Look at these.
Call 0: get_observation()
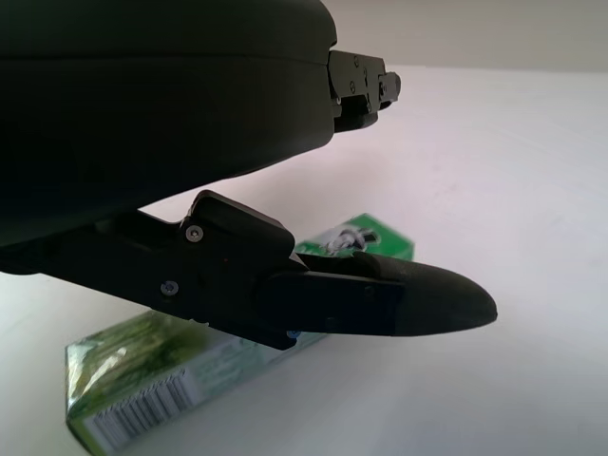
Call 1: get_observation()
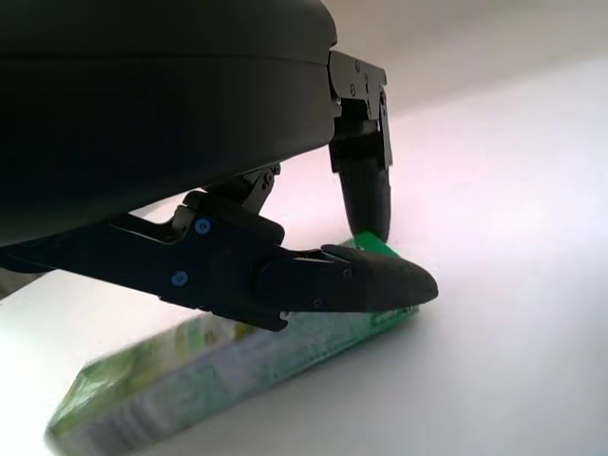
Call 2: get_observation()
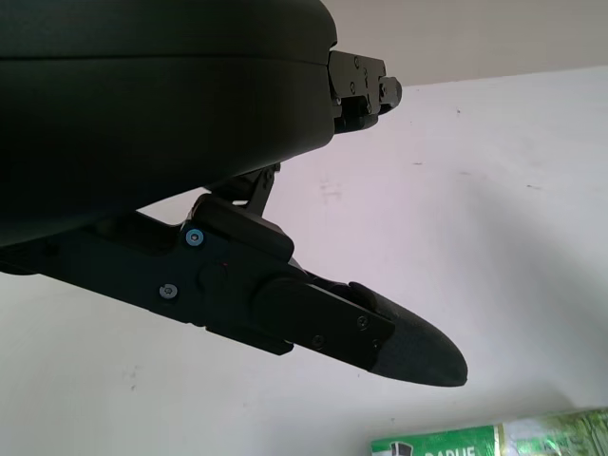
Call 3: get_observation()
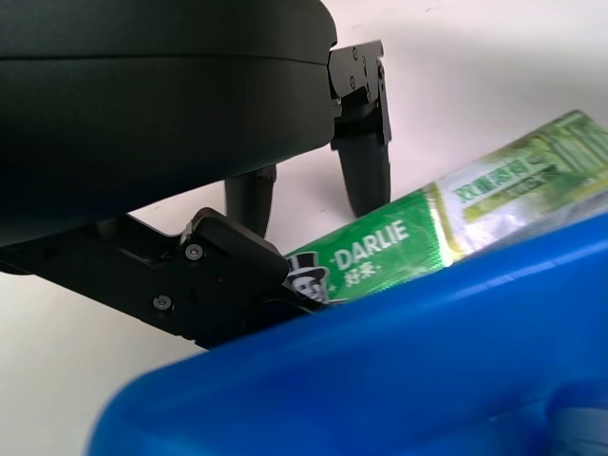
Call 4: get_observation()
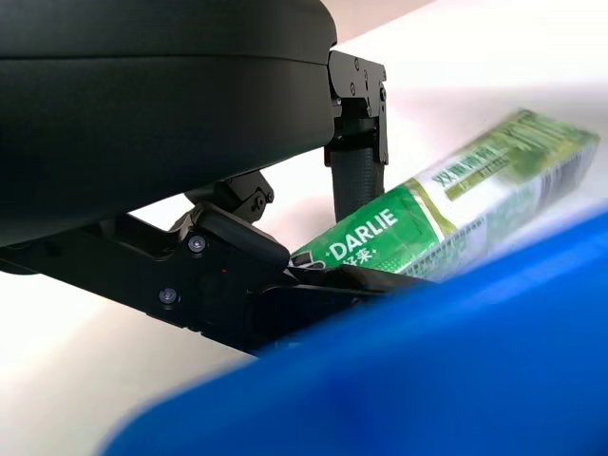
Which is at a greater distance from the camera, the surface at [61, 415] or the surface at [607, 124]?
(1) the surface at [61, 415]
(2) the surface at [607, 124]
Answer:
2
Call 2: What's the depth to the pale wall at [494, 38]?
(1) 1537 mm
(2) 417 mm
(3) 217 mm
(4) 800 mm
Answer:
2
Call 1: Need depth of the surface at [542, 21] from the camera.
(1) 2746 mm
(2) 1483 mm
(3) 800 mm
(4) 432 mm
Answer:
4
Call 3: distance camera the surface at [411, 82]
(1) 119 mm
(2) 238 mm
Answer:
2
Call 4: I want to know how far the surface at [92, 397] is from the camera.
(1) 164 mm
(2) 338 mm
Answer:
1
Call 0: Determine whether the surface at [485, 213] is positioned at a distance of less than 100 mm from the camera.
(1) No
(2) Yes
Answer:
1
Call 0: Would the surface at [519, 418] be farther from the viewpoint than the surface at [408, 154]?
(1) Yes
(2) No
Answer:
2
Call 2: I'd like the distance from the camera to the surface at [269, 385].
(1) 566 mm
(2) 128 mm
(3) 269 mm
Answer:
3
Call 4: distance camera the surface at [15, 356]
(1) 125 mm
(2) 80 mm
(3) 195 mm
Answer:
3
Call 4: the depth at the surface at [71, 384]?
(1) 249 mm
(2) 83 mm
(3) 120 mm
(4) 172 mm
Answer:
4
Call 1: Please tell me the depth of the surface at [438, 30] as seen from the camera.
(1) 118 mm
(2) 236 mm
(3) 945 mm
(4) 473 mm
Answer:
4
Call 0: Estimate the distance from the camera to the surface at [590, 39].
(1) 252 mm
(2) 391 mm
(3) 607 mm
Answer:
2
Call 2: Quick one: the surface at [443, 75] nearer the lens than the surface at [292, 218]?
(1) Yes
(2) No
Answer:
2
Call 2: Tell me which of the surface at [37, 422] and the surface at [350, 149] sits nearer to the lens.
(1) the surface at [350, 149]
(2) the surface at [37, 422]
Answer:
2
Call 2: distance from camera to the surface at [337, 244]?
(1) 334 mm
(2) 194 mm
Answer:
1
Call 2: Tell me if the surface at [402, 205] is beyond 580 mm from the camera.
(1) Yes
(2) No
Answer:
2
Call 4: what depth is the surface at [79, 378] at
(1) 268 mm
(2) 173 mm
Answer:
2
